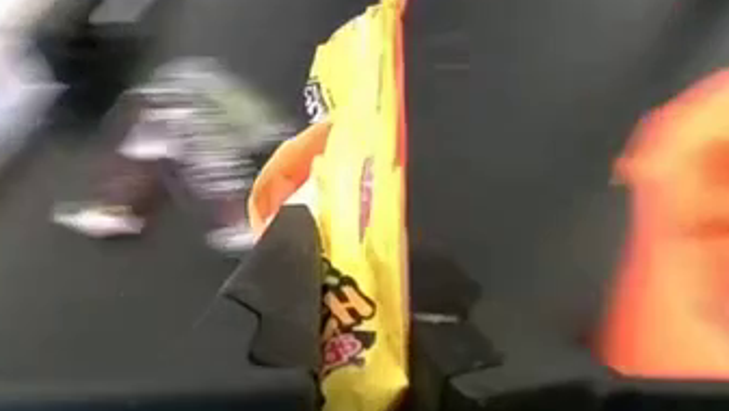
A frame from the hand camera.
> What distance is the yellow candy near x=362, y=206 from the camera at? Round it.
10 cm
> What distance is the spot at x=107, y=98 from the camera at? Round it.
38 cm
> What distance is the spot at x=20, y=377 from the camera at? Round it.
30 cm
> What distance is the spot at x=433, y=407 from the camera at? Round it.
7 cm
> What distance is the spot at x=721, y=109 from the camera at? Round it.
25 cm
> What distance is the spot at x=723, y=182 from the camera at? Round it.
29 cm
